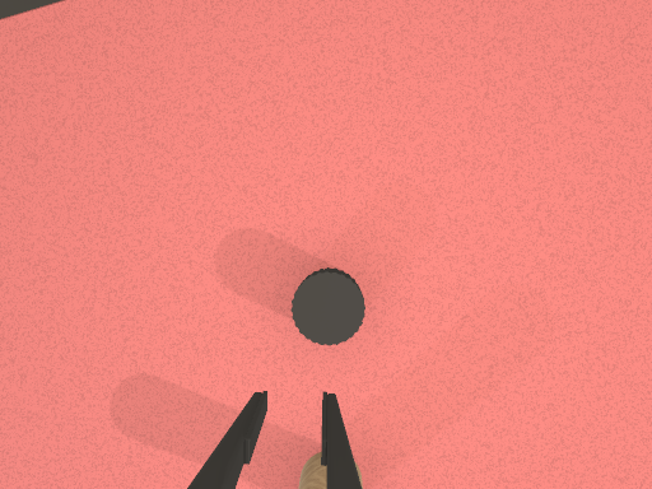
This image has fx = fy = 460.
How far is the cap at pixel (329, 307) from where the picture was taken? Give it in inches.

Estimated at 9.6 inches.

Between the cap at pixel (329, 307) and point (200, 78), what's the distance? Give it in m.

Close to 0.155 metres.

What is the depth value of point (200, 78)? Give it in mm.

It's about 275 millimetres away.

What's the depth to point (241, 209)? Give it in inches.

Close to 10.9 inches.

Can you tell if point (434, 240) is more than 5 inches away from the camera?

yes

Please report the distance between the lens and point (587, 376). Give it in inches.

Around 10.7 inches.

